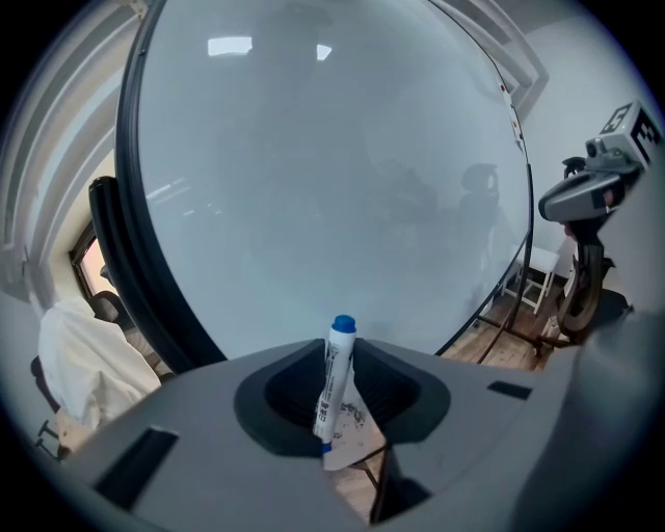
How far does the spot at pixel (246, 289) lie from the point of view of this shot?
8.9 cm
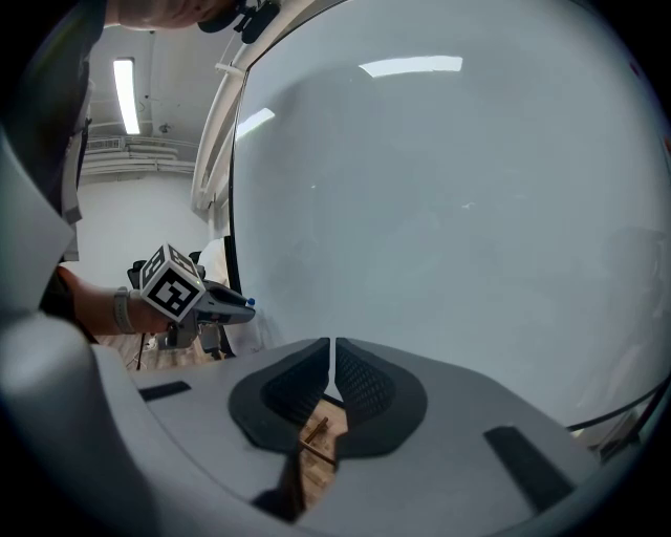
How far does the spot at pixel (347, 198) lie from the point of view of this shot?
17.5 cm
